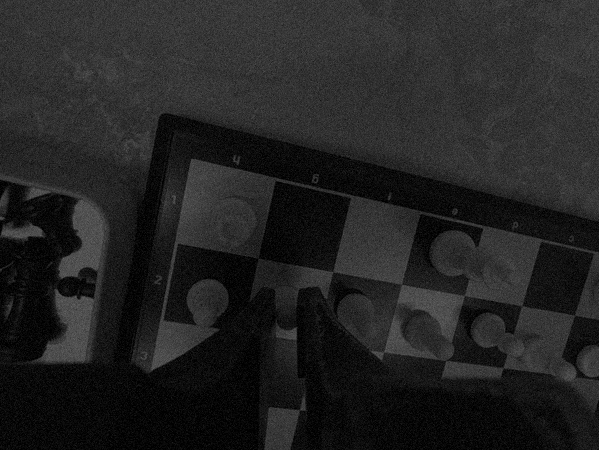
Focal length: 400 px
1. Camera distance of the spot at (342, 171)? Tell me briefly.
I'd estimate 16.1 cm.
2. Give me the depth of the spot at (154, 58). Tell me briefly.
I'd estimate 16.0 cm.
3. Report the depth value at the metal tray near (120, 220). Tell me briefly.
About 13.2 cm from the camera.
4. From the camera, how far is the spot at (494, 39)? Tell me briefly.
It's 18.1 cm away.
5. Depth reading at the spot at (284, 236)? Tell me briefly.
Around 16.2 cm.
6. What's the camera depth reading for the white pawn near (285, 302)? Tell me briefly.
15.7 cm or so.
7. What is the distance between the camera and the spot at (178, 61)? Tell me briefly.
Approximately 16.1 cm.
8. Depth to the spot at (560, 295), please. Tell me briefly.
18.7 cm from the camera.
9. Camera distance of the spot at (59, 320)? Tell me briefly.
That's 16.7 cm.
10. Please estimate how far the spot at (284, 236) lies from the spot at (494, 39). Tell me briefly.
roughly 13.2 cm
